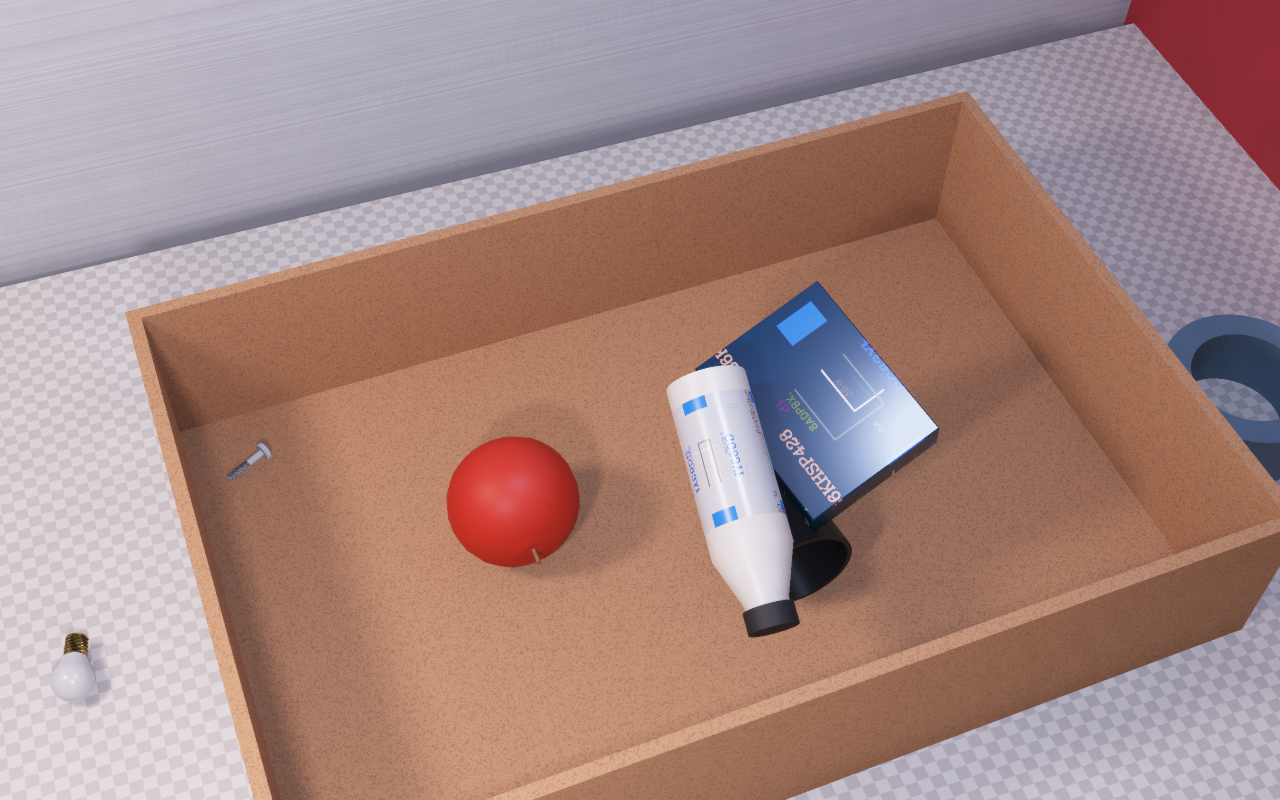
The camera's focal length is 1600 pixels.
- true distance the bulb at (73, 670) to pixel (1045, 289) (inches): 26.7
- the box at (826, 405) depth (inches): 37.6
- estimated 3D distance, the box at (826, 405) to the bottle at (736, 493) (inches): 3.7
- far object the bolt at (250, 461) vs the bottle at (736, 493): bolt
